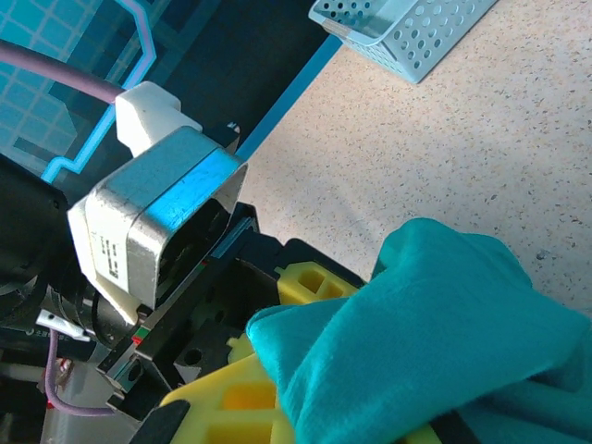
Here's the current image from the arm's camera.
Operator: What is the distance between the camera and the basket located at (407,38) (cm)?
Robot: approximately 37.8 centimeters
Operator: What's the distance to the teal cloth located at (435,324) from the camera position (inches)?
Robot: approximately 2.7 inches
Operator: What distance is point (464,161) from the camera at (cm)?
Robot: approximately 33.9 centimeters
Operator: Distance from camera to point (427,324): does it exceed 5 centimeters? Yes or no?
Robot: yes
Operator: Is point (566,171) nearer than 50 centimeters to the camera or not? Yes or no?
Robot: yes
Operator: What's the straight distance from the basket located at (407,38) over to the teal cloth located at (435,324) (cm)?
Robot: approximately 38.8 centimeters
